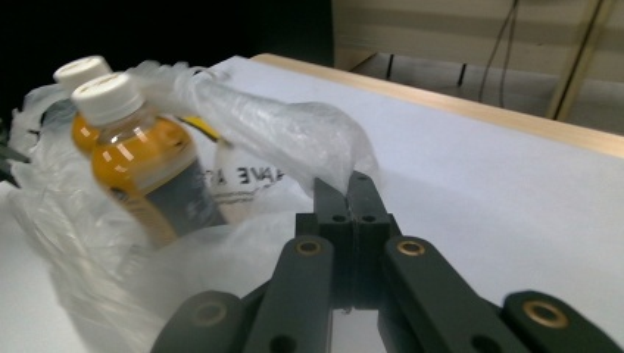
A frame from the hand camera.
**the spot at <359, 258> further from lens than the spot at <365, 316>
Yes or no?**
no

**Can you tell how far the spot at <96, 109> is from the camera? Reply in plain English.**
From the viewpoint of this photo, the spot at <96, 109> is 162 mm away.

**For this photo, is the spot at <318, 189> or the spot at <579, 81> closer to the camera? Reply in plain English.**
Of the spot at <579, 81> and the spot at <318, 189>, the one nearer the lens is the spot at <318, 189>.

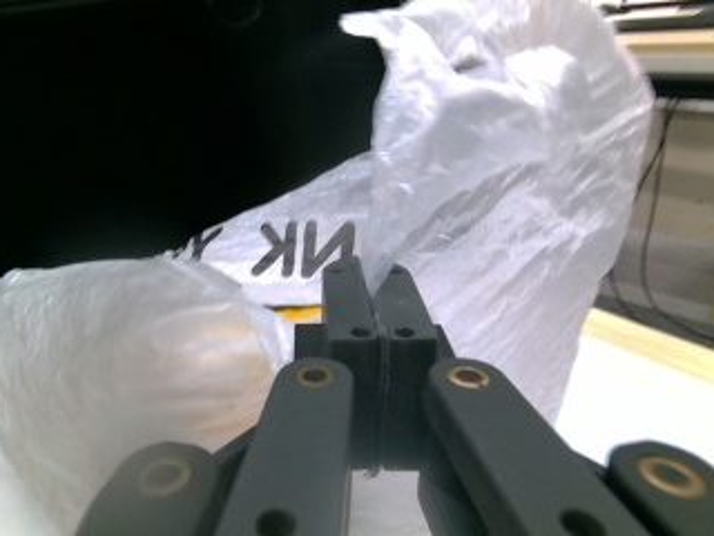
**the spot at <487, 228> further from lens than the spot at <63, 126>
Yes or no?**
no

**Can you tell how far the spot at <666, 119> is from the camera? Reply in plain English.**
From the viewpoint of this photo, the spot at <666, 119> is 1302 mm away.

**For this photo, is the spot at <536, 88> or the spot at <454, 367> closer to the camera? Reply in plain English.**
Of the spot at <454, 367> and the spot at <536, 88>, the one nearer the lens is the spot at <454, 367>.

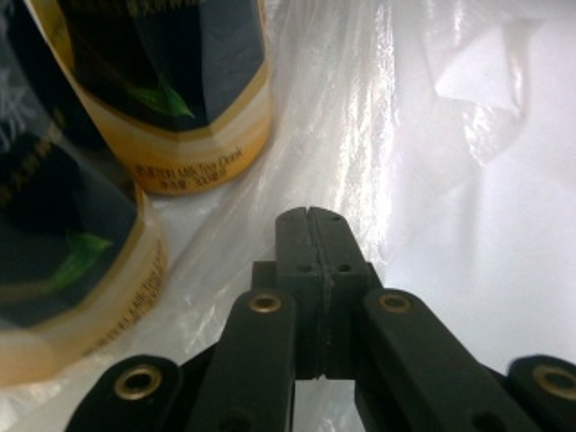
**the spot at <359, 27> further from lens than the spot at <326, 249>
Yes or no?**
yes

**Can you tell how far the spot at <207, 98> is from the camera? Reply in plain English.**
From the viewpoint of this photo, the spot at <207, 98> is 95 mm away.

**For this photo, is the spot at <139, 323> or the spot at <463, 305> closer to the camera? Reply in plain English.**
Of the spot at <463, 305> and the spot at <139, 323>, the one nearer the lens is the spot at <139, 323>.

